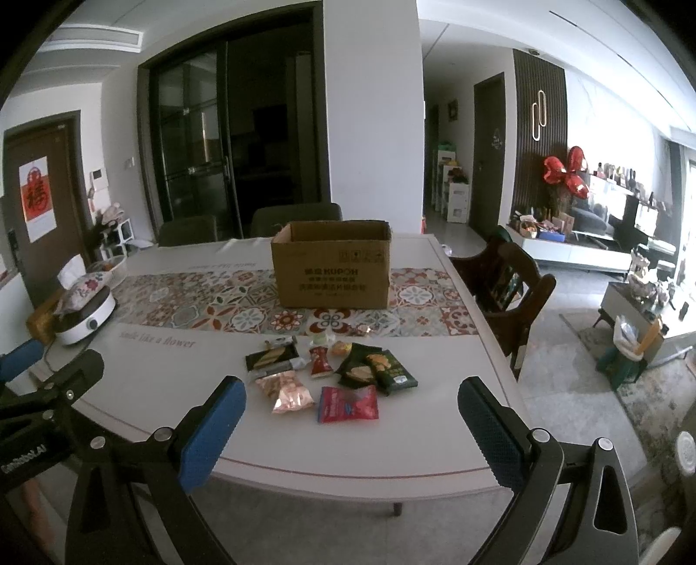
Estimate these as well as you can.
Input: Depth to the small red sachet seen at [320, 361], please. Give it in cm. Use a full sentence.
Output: Looking through the camera, the small red sachet seen at [320, 361] is about 41.2 centimetres away.
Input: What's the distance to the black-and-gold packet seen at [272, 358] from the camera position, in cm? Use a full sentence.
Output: Looking through the camera, the black-and-gold packet seen at [272, 358] is about 42.6 centimetres away.
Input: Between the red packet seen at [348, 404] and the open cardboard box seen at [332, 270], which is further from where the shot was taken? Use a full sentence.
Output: Of the open cardboard box seen at [332, 270] and the red packet seen at [348, 404], the one farther from the camera is the open cardboard box.
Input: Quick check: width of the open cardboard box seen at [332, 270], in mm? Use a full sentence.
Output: The span of the open cardboard box seen at [332, 270] from edge to edge is 227 millimetres.
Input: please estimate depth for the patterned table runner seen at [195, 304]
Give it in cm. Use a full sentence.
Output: Looking through the camera, the patterned table runner seen at [195, 304] is about 60.2 centimetres away.
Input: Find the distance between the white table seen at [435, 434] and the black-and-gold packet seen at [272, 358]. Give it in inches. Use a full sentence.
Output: The black-and-gold packet seen at [272, 358] lies at a distance from the white table seen at [435, 434] of about 11.0 inches.
